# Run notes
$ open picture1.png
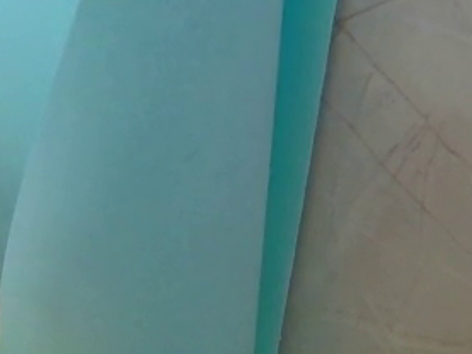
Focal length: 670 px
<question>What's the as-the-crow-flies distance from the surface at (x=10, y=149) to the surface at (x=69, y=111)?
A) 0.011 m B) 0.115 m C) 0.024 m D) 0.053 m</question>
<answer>C)</answer>
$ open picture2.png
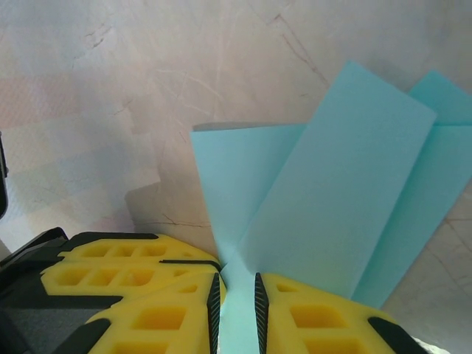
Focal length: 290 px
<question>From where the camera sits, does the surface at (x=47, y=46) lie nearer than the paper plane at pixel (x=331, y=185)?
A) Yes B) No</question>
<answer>B)</answer>
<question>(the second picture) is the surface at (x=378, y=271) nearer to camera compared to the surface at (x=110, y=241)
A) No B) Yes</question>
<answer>B)</answer>
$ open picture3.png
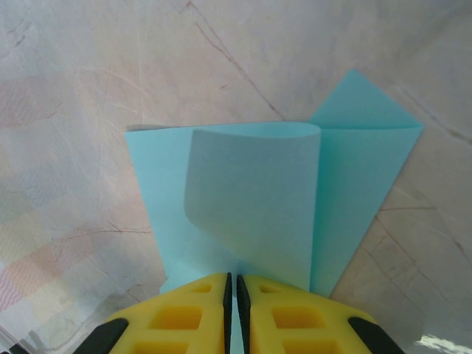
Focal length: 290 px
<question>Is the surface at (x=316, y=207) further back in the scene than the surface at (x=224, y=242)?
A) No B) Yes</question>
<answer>A)</answer>
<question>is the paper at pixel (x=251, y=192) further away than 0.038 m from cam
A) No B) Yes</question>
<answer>B)</answer>
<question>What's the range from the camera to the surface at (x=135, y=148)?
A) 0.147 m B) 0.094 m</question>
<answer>B)</answer>
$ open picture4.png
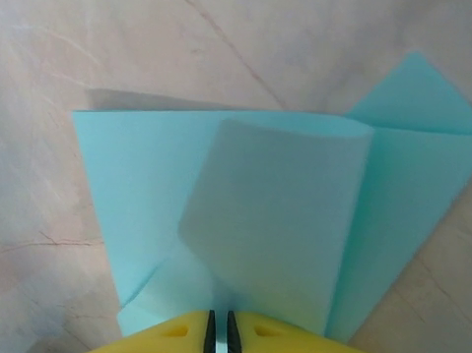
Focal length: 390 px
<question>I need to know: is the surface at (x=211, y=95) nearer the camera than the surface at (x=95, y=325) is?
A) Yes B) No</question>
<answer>A)</answer>
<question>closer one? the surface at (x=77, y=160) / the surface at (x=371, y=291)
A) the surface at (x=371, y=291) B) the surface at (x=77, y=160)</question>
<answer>A)</answer>
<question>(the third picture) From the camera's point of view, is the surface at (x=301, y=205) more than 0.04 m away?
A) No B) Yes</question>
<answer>B)</answer>
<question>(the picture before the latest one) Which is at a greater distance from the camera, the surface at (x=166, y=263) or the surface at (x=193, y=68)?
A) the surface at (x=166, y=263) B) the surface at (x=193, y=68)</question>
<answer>A)</answer>
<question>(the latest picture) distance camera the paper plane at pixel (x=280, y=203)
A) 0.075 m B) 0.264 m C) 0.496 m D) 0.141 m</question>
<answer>A)</answer>
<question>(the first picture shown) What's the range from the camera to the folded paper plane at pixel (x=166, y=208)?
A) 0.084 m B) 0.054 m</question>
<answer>A)</answer>
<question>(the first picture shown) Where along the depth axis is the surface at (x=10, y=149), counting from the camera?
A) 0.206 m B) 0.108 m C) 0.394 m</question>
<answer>B)</answer>
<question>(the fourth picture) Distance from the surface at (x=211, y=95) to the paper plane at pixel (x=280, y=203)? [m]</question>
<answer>0.024 m</answer>
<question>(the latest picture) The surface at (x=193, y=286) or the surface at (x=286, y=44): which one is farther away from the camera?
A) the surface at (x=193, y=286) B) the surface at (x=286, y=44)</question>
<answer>A)</answer>
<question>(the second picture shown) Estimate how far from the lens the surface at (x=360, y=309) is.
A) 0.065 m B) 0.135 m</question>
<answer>A)</answer>
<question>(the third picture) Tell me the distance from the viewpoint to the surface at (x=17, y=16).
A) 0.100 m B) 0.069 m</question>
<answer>A)</answer>
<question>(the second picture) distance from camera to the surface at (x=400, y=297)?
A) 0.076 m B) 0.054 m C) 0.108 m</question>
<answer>A)</answer>
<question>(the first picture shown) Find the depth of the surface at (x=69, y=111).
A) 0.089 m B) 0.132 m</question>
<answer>A)</answer>
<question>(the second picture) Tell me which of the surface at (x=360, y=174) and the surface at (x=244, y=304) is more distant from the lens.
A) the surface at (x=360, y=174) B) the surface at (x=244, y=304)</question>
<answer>B)</answer>
